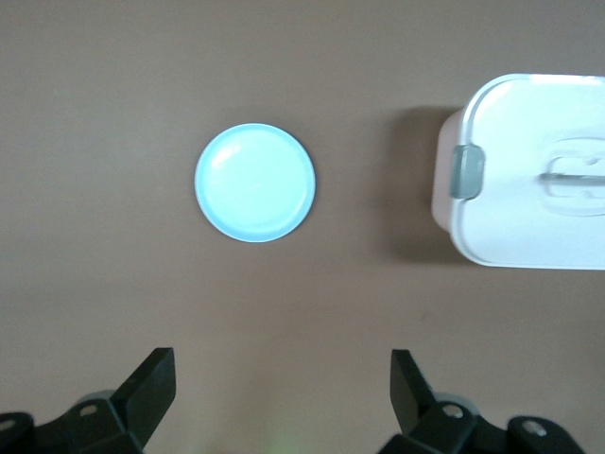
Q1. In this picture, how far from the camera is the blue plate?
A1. Around 23.0 inches.

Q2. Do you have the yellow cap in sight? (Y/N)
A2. N.

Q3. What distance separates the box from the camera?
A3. Around 17.7 inches.

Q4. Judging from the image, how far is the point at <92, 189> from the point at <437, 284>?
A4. Around 23.5 inches.

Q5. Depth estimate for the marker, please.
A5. I can't spot any marker.

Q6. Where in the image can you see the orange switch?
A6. The camera can't see the orange switch from here.

